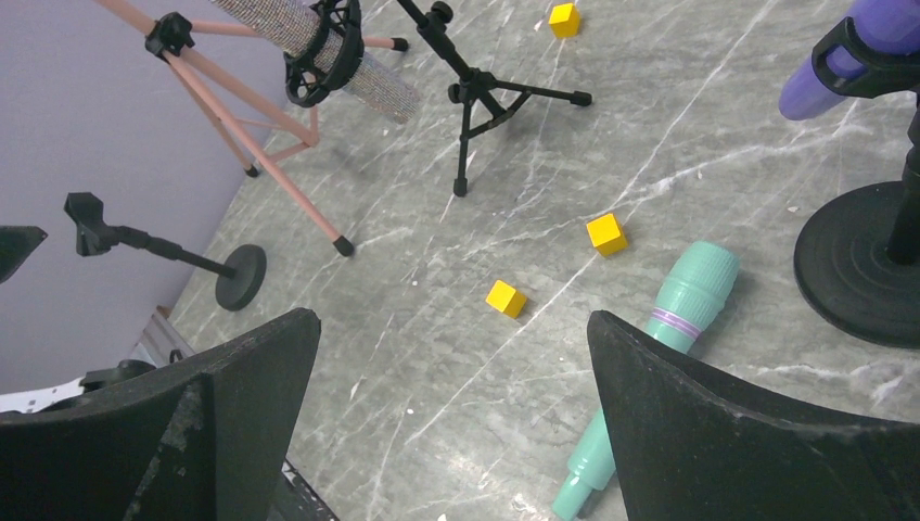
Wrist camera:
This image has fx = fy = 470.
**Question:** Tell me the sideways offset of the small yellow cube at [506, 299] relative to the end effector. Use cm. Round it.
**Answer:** 4 cm right

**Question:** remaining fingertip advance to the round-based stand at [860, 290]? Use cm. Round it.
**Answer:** 10 cm

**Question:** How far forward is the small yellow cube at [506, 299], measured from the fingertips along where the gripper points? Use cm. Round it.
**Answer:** 17 cm

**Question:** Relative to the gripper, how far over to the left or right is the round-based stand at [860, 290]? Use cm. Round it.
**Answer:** 26 cm right

